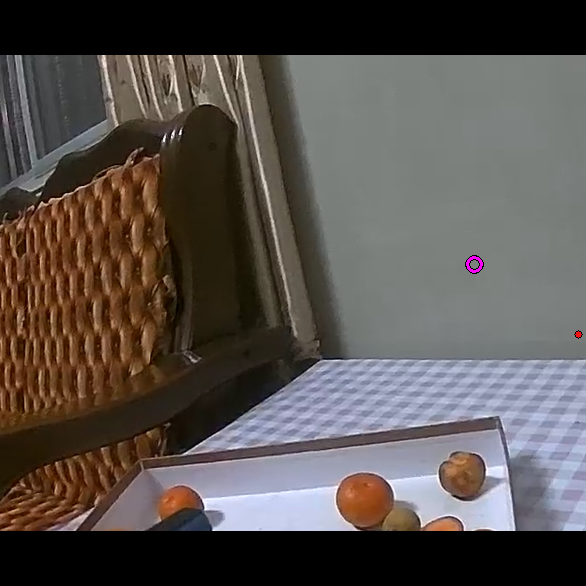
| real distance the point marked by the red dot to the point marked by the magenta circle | 15.7 centimetres |
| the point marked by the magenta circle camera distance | 78.7 centimetres |
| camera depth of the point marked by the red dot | 71.3 centimetres |
